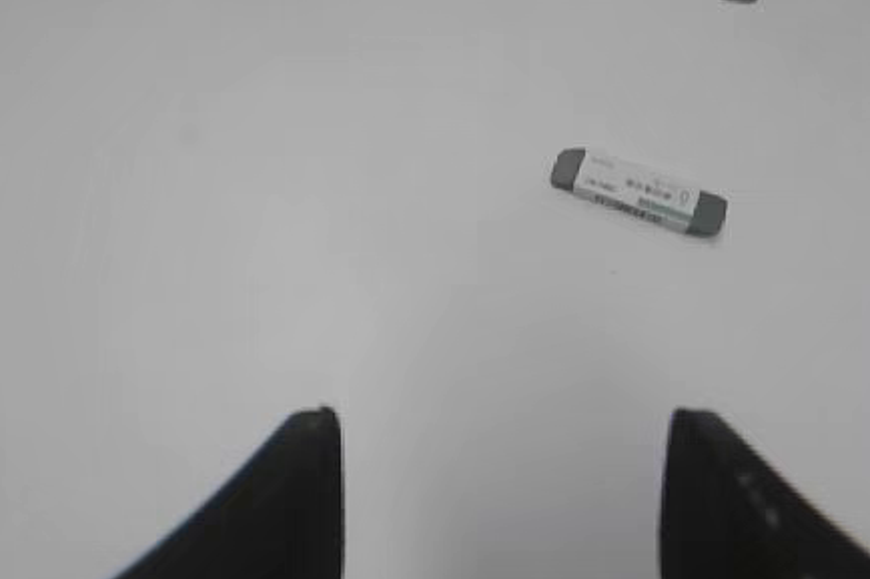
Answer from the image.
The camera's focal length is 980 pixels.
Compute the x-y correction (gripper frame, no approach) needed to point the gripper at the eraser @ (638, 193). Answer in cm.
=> Right by 5.5 centimeters, then down by 4.6 centimeters.
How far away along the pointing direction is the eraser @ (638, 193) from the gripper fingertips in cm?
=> 24.4 centimeters.
